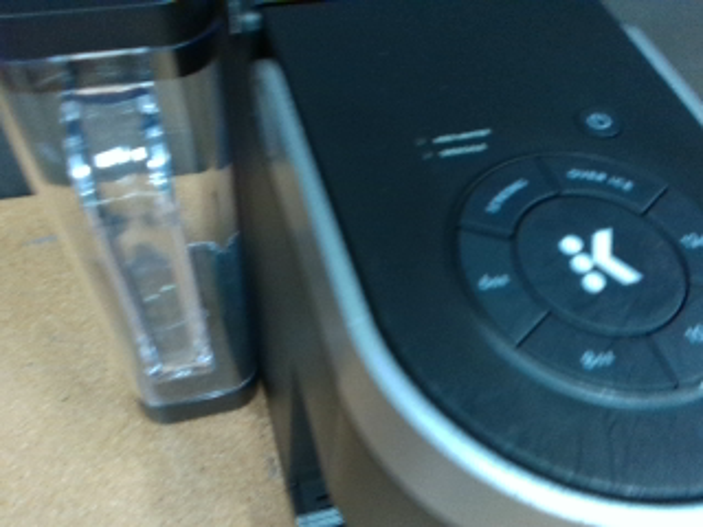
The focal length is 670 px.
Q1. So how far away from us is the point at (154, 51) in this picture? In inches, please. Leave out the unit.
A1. 8.2

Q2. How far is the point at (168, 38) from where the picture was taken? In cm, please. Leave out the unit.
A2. 20.6

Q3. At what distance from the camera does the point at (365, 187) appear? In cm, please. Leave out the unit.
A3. 16.1

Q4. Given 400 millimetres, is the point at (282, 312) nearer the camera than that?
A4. Yep.

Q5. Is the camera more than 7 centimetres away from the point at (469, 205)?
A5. Yep.

